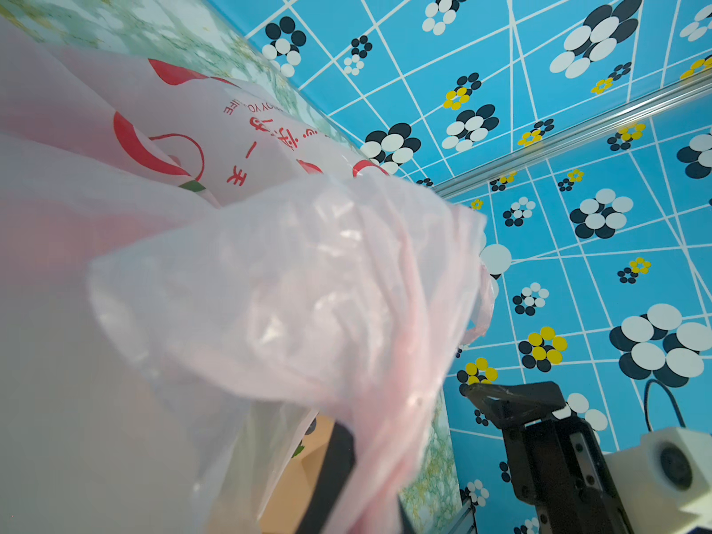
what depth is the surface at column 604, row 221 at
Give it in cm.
67.4 cm

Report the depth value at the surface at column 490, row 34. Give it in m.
0.502 m

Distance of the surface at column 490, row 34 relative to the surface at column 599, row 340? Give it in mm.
607 mm

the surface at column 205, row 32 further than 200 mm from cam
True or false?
True

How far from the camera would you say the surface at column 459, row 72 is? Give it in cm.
56.3 cm

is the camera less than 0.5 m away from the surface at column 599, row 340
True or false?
False

